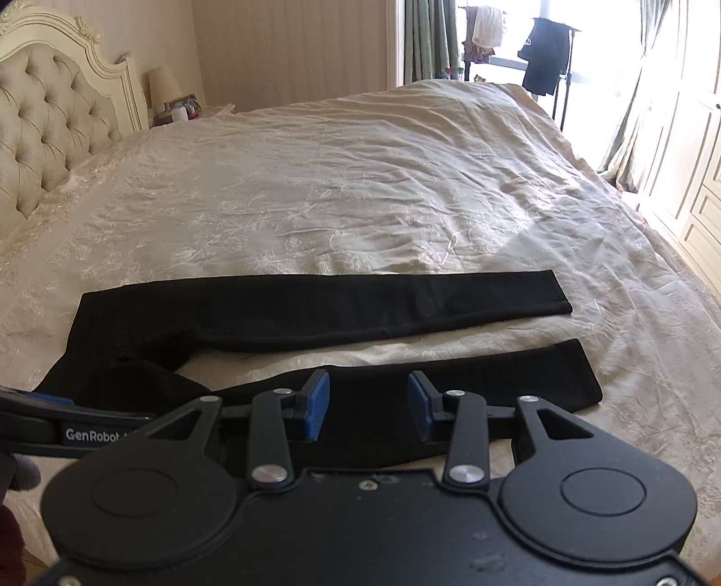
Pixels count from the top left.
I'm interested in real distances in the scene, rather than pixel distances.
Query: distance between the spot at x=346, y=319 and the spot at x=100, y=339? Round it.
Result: 0.41m
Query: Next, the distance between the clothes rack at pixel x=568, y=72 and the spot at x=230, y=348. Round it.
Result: 2.60m
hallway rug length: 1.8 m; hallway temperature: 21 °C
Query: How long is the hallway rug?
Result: The hallway rug is 1.8 m long.
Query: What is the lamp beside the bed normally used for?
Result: Lighting the room
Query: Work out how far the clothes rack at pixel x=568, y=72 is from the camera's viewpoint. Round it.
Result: 1.68m
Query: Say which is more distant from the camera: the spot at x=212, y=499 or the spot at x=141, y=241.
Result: The spot at x=141, y=241
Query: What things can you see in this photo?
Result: There is a bed, black trousers, a lamp, curtains, a clothes rack, white cabinets and a black gripper.
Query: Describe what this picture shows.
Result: A black two-jawed gripper is held over a pair of black trousers laid out on a bed with a cream cover, in a bright bedroom.
